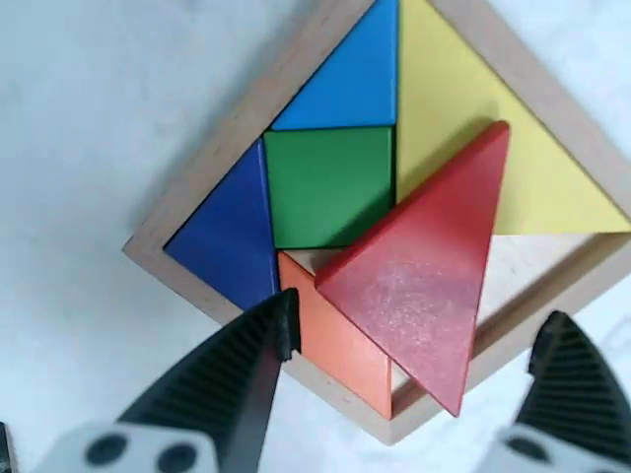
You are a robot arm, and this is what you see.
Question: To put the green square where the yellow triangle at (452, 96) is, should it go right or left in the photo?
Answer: right

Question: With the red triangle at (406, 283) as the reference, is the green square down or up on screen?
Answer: up

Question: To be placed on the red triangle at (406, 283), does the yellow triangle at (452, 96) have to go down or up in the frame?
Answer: down

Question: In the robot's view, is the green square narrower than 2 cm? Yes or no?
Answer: no

